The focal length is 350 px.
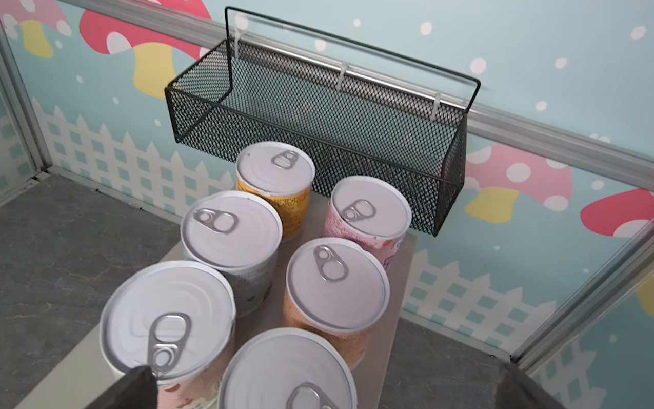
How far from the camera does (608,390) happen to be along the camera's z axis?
20.46 inches

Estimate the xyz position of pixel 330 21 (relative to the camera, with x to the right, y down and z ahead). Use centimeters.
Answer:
(0.4, -24.9, 49.1)

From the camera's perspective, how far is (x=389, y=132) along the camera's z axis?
51.4cm

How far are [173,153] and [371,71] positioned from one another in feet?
1.514

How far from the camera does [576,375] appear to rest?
0.592 m

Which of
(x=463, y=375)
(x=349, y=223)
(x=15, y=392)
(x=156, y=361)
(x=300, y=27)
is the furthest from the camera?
(x=463, y=375)

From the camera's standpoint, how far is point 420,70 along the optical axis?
487 millimetres

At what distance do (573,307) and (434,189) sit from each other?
431 millimetres

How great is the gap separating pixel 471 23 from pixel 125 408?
50.1 cm

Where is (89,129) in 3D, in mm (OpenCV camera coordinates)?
(-533, -159, 764)

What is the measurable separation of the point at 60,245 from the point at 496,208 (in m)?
0.828

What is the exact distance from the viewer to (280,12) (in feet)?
1.653

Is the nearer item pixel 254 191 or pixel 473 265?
pixel 254 191

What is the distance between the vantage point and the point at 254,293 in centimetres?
26.8

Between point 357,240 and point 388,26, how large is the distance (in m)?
0.320

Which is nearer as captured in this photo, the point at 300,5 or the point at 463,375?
the point at 300,5

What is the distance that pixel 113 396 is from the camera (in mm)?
81

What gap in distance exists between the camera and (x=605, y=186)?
1.628 ft

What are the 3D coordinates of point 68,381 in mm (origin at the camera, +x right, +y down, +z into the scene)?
(-168, 107, 226)

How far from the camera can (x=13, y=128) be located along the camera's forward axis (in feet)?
2.563

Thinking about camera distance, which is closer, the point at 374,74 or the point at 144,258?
the point at 374,74

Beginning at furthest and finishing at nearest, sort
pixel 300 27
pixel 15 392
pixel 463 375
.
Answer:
pixel 463 375 > pixel 15 392 > pixel 300 27

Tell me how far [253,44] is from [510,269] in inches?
22.08
